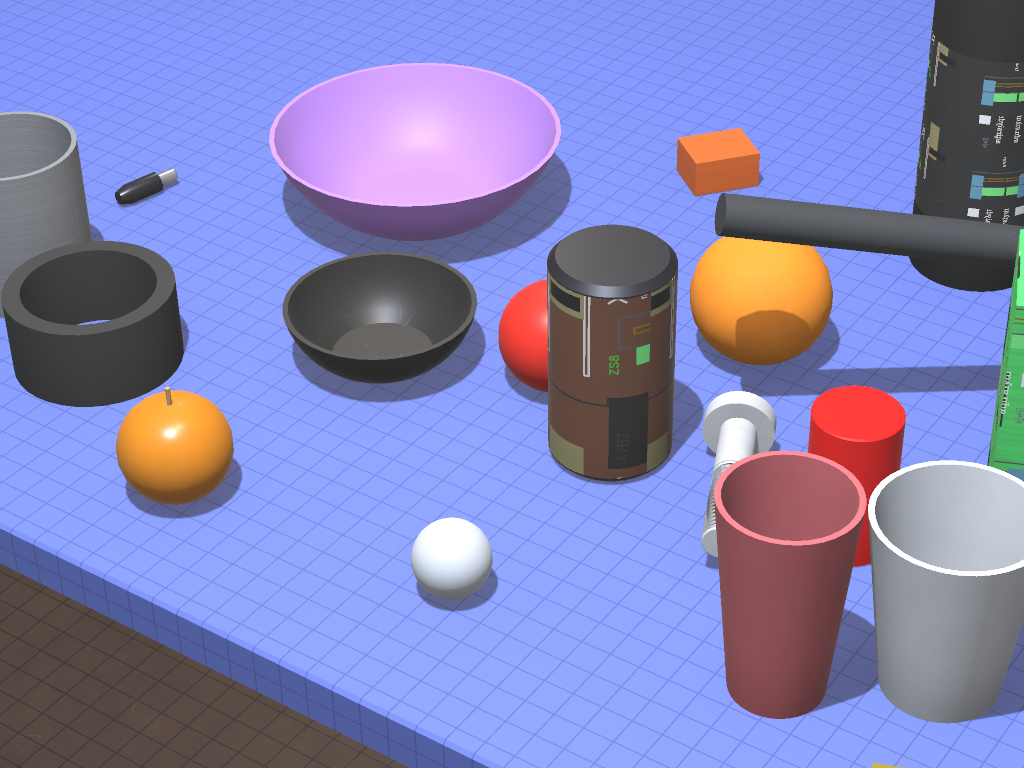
In camera coordinates, the surface at 284,7 has a depth of 1.62 metres.
The photo places the block at 718,161 at a depth of 1.38 metres.
The actual distance between the bowl at 415,147 and the cup at 938,610 is close to 0.58 metres.
The ball at 451,558 lies at a distance from the surface at 546,334 of about 0.17 metres.
The surface at 667,370 and the bowl at 415,147 differ in depth, and the closer of them is the surface at 667,370.
The range from the camera to the cup at 938,610 is 0.96 metres.
The photo places the ball at 451,558 at a depth of 1.06 metres.
The range from the camera to the surface at 84,2 is 1.63 metres.
